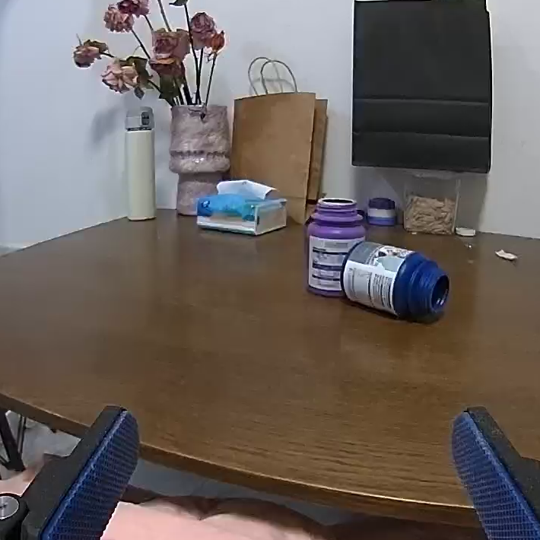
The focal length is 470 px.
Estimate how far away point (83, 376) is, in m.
0.32
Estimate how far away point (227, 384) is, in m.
0.32
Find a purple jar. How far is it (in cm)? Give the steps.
Location: (334, 230)
Edge pixels: (336, 198), (336, 296)
Span in pixels = 296 − 198 = 98 px
True span ≈ 10.2 cm
Depth = focal length × true span ÷ span in pixels = 470 × 10.2 ÷ 98 = 48.9 cm
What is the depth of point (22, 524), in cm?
6.3
